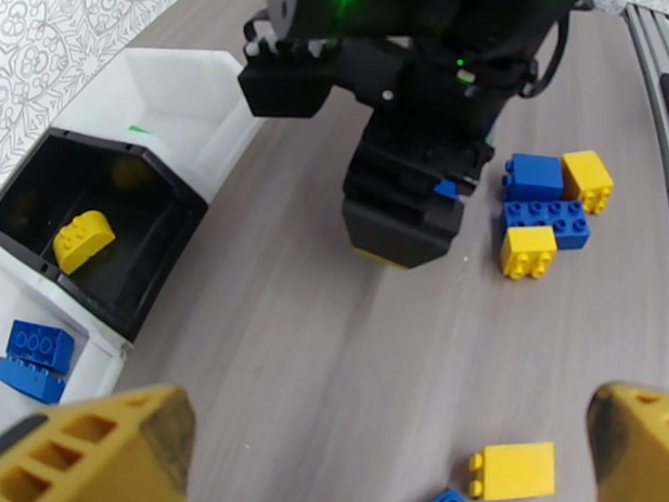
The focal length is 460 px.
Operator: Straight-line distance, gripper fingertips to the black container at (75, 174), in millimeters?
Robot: 396 mm
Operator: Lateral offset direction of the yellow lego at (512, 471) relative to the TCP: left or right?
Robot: right
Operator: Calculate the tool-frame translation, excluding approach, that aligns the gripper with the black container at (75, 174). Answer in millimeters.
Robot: 288 mm to the left, 55 mm down
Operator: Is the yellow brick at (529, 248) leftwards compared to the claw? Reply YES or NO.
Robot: NO
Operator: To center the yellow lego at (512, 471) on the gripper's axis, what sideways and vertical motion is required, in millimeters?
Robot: 67 mm to the right, 134 mm down
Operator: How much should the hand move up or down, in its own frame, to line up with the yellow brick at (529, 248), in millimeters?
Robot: 75 mm down
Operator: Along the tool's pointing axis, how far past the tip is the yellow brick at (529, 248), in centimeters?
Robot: 17.9 cm
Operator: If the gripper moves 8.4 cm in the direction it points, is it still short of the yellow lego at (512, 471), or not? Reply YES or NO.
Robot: NO
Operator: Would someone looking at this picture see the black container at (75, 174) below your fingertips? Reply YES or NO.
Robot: NO
